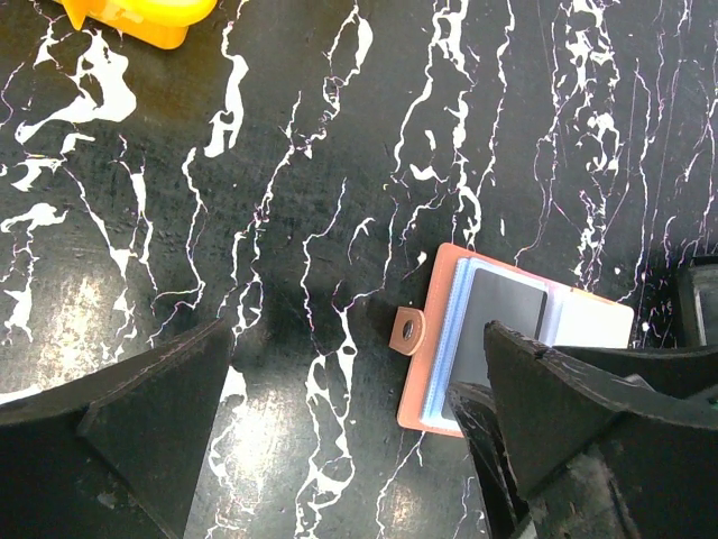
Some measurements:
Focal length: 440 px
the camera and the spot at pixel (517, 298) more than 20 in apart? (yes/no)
No

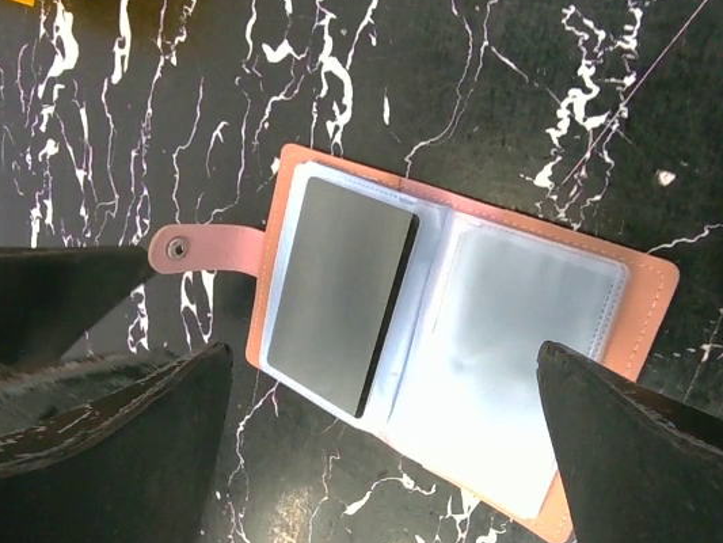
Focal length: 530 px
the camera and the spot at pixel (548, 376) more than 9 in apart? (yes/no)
No

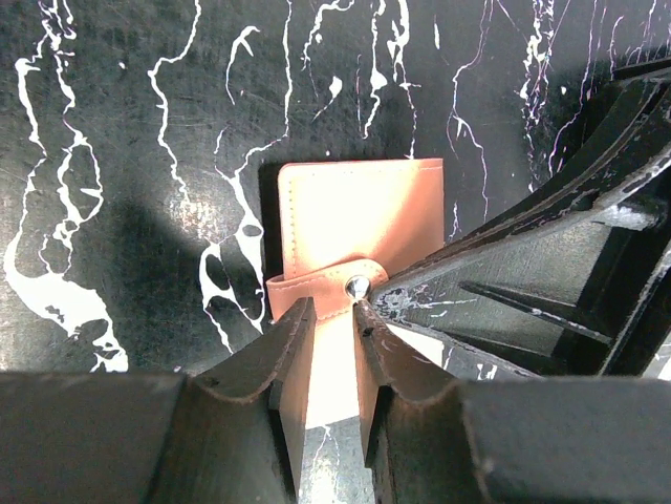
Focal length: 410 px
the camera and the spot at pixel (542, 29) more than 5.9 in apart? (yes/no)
Yes

